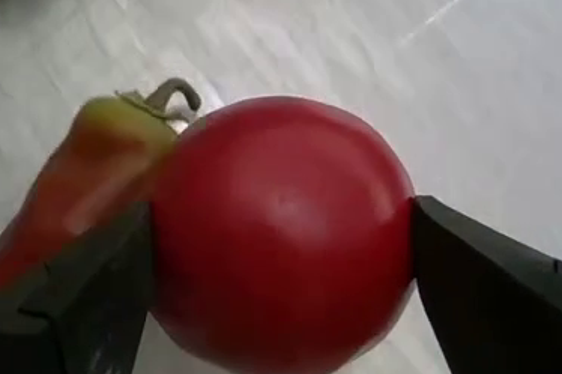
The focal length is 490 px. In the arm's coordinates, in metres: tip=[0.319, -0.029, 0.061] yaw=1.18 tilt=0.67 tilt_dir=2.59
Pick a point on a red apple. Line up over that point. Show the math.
Red apple: at (278, 233)
Spot straight below the gripper: (285, 221)
Offset right in the picture ≈ -0.005 m
Offset up in the picture ≈ -0.005 m
Picture right, in the arm's axes = (cos(yaw), sin(yaw)) = (cos(1.18), sin(1.18)) = (0.381, 0.925)
Picture up, in the arm's axes = (-sin(yaw), cos(yaw)) = (-0.925, 0.381)
Move = offset right × picture right + offset up × picture up = -0.005 × (0.381, 0.925) + (-0.005) × (-0.925, 0.381) = (0.003, -0.007) m
Target = tip + move = (0.319, -0.029) + (0.003, -0.007) = (0.322, -0.036) m
Distance to move = √(0.003² + (-0.007)²) = 0.008 m
Lined up already (within 0.02 m)? 0.008 < 0.02, so yes
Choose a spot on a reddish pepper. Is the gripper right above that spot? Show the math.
Reddish pepper: at (57, 203)
Spot straight below the gripper: (285, 221)
Offset right in the picture ≈ -0.057 m
Offset up in the picture ≈ 0.008 m
Picture right, in the arm's axes = (cos(yaw), sin(yaw)) = (cos(1.18), sin(1.18)) = (0.381, 0.925)
Picture up, in the arm's axes = (-sin(yaw), cos(yaw)) = (-0.925, 0.381)
Move = offset right × picture right + offset up × picture up = -0.057 × (0.381, 0.925) + 0.008 × (-0.925, 0.381) = (-0.029, -0.050) m
Target = tip + move = (0.319, -0.029) + (-0.029, -0.050) = (0.290, -0.079) m
Distance to move = √((-0.029)² + (-0.050)²) = 0.058 m
Lined up (within 0.02 m)? 0.058 ≥ 0.02, so no
